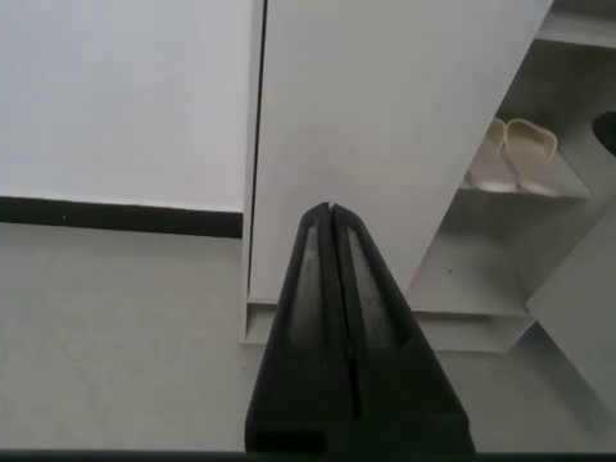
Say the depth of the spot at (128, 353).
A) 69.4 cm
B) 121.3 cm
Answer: A)
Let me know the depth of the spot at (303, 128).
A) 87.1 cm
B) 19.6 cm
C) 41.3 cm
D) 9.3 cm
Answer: C)
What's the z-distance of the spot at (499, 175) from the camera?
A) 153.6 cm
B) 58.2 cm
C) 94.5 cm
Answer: B)
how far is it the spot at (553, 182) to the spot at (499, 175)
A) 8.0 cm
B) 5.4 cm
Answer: A)
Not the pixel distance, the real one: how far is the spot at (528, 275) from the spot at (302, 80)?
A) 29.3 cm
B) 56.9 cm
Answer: B)
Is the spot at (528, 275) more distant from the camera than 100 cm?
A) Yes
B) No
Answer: B)
